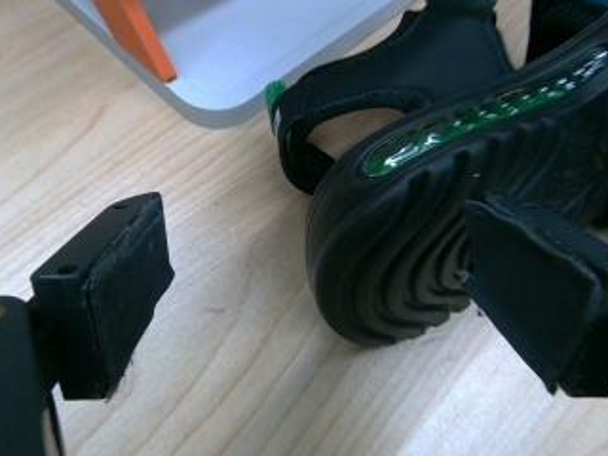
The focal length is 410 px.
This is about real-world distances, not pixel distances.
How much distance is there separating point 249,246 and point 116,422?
74 millimetres

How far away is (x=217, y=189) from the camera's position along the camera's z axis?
6.65 inches

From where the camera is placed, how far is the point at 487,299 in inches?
3.73

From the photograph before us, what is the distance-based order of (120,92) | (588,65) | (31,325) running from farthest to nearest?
1. (120,92)
2. (588,65)
3. (31,325)

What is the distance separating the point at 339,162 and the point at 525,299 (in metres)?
0.055

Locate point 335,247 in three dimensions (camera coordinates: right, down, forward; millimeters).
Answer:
(8, 5, 106)

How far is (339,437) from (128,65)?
184 mm

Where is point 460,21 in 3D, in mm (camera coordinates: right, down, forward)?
(51, -67, 135)

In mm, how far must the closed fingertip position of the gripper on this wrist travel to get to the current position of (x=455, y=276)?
45

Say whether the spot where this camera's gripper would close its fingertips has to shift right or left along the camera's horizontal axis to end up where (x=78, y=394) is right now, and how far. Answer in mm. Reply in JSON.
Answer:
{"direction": "left", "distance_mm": 43}

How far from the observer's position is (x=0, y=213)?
0.513ft

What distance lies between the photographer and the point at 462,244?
0.105 meters

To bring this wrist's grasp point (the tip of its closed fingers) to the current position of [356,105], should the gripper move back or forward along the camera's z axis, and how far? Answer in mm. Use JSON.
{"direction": "forward", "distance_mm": 20}

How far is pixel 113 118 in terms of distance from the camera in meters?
0.181

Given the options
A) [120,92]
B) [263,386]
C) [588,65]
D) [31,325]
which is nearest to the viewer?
[31,325]

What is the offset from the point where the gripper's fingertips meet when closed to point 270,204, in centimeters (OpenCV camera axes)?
(-1.5, -0.5, 6.0)

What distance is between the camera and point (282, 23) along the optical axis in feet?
0.664

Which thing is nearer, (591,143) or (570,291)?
(570,291)

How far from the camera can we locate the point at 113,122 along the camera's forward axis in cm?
18.0

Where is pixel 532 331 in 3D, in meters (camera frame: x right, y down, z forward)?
(0.045, 0.020, 0.083)

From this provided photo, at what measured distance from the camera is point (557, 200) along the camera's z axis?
0.396 ft

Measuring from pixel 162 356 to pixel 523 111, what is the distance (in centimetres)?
13.2

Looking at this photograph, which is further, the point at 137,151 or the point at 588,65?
the point at 137,151

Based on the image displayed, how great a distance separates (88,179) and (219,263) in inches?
2.62

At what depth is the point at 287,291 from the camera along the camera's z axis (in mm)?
152

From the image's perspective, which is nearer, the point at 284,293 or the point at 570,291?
the point at 570,291

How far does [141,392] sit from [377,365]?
0.079m
